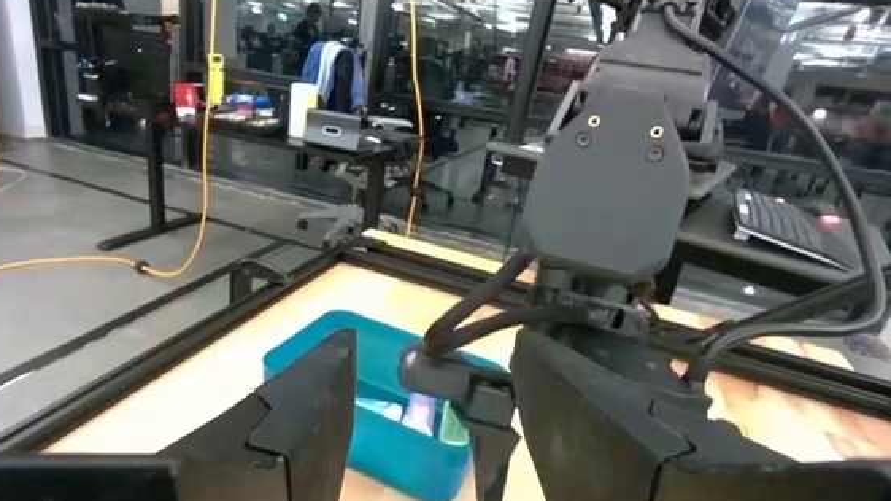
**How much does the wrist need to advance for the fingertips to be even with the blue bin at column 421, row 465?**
Approximately 21.3 centimeters.

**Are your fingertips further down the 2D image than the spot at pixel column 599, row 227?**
Yes.

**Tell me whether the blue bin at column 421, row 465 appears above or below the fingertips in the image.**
Below.

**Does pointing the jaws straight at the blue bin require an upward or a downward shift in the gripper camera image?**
Down.

